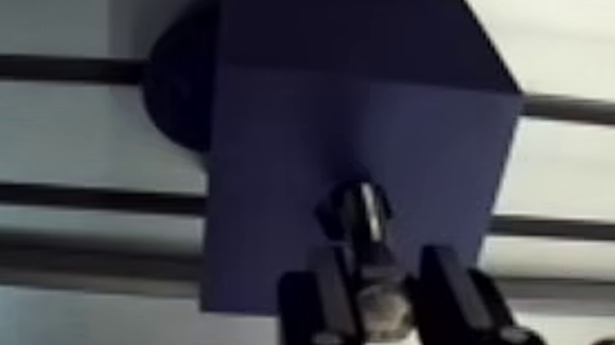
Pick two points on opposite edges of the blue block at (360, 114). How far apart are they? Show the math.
True size ≈ 8.0 cm
Endpoints: (200, 156), (511, 76)
Size in pixels = √((511 - 200)² + (156 - 76)²) = 321 px
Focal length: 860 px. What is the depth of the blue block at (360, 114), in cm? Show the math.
Depth = focal length · true size / size in pixels = 860 · 8.0 / 321 = 21.4 cm
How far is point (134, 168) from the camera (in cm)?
29.2
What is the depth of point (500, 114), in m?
0.200
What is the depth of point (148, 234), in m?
0.310
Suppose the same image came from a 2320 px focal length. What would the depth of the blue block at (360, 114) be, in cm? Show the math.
Depth = focal length · true size / size in pixels = 2320 · 8.0 / 321 = 57.8 cm
